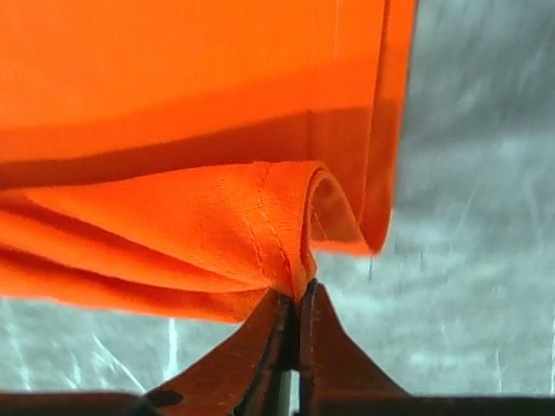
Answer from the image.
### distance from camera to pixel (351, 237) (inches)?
7.0 in

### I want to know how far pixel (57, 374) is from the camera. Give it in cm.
30.7 cm

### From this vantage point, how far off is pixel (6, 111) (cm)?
17.7 cm

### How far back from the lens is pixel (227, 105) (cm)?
16.1 cm

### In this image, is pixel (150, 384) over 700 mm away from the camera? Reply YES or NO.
NO

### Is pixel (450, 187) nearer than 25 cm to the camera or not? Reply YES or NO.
YES

